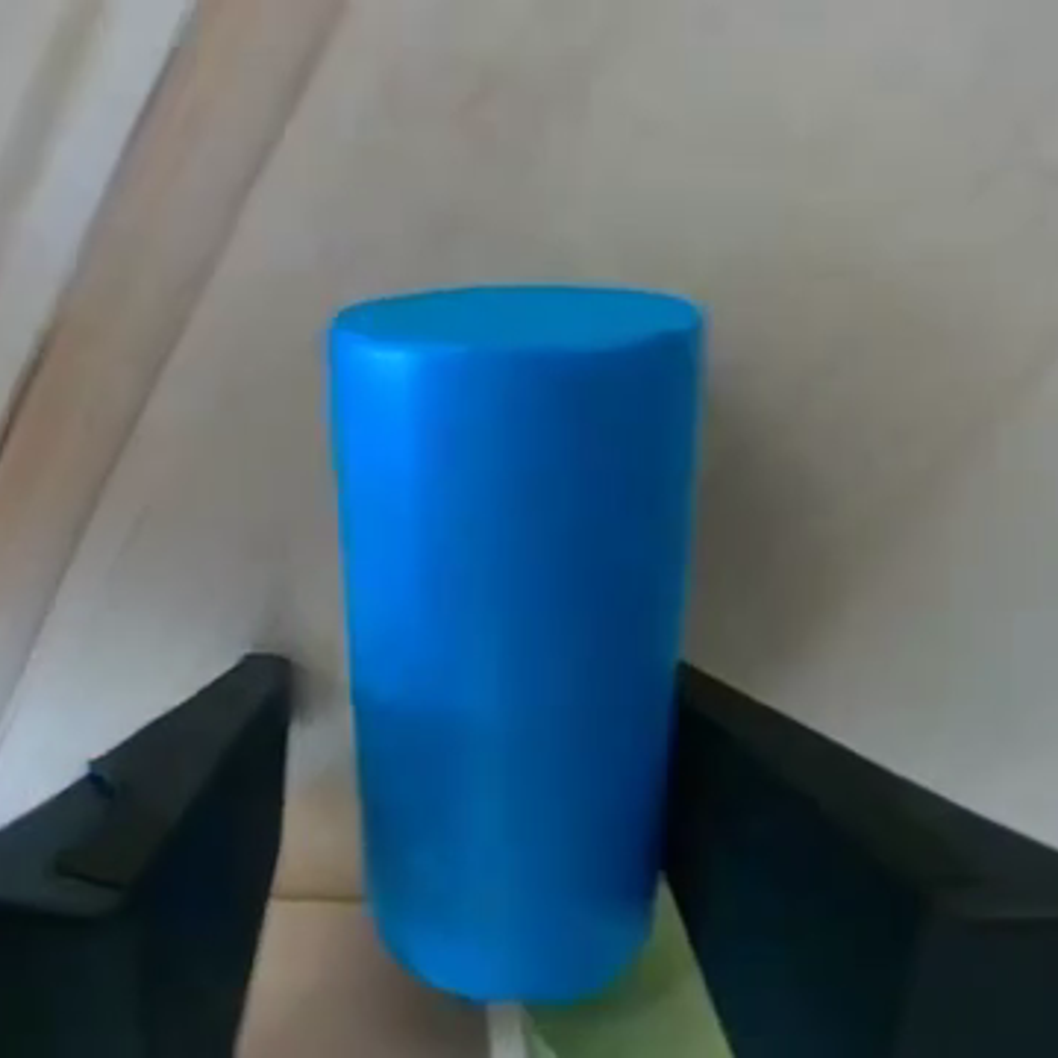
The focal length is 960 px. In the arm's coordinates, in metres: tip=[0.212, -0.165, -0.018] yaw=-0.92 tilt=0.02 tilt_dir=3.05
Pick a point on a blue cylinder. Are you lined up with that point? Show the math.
Blue cylinder: at (518, 636)
Where the gripper would land: (480, 703)
Gap right in the image ≈ 0.001 m
Gap up in the image ≈ 0.022 m
Image right, in the arm's axes = (cos(yaw), sin(yaw)) = (cos(-0.92), sin(-0.92)) = (0.606, -0.796)
Image up, in the arm's axes = (-sin(yaw), cos(yaw)) = (0.796, 0.606)
Move = gap right * image right + gap up * image up = 0.001 * (0.606, -0.796) + 0.022 * (0.796, 0.606) = (0.018, 0.013) m
New position = tip + move = (0.212, -0.165) + (0.018, 0.013) = (0.230, -0.152) m
Length of the move = sqrt(0.018^2 + 0.013^2) = 0.022 m
Lined up (within 0.02 m)? 0.022 >= 0.02, so no
